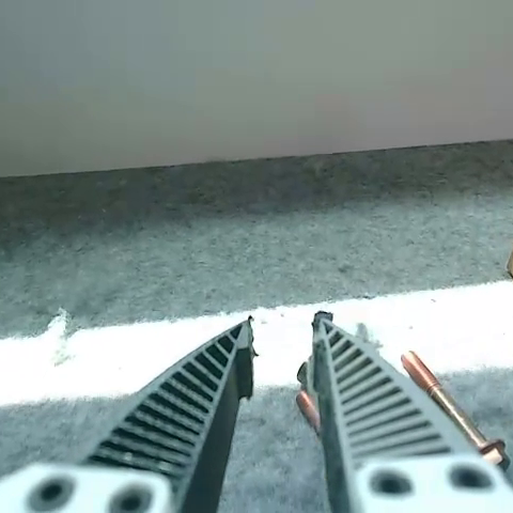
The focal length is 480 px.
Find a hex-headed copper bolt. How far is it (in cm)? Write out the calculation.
Location: (491, 449)
Edges: (400, 356), (508, 464)
Span in the image = sqrt((508 - 400)^2 + (464 - 356)^2) = 153 px
Actual span: about 7.3 cm
Distance from the camera = focal length * actual span / span in the image = 480 * 7.3 / 153 = 22.9 cm
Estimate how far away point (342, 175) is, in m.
0.441
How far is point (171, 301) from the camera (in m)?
0.311
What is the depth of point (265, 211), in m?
0.395
